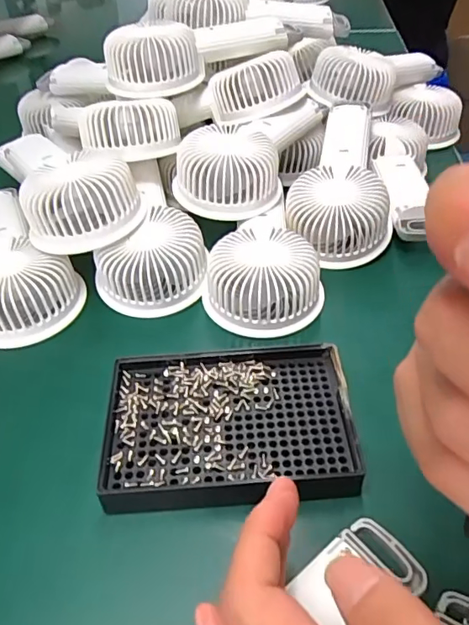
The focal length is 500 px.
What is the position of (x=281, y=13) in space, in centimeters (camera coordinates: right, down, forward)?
(4.6, -28.6, 47.5)

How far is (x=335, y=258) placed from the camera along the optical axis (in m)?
0.39

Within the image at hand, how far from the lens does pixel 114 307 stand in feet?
1.22

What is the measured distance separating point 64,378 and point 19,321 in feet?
0.17

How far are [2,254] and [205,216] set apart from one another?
153 millimetres

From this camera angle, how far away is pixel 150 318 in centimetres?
36.5

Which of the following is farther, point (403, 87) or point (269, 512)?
point (403, 87)

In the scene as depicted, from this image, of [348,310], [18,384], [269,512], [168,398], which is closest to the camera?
[269,512]

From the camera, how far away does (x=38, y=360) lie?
339 millimetres

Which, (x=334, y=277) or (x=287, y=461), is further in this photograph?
(x=334, y=277)

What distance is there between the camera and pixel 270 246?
354mm

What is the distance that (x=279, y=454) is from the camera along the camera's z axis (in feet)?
0.89

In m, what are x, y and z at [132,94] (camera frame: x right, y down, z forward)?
(-0.087, -0.186, 0.422)

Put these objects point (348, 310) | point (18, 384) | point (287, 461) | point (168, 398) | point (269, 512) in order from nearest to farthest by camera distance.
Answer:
point (269, 512) → point (287, 461) → point (168, 398) → point (18, 384) → point (348, 310)

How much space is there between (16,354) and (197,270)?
141 mm

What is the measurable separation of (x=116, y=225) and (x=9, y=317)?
9.7 cm

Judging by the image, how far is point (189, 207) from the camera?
0.40 metres

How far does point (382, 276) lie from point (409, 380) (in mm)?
234

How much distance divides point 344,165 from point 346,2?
750mm

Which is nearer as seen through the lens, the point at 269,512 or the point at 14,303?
the point at 269,512

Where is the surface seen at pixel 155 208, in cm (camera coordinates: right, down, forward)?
(-6.1, -8.0, 38.4)

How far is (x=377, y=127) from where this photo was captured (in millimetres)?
471

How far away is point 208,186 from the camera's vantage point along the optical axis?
1.252 ft
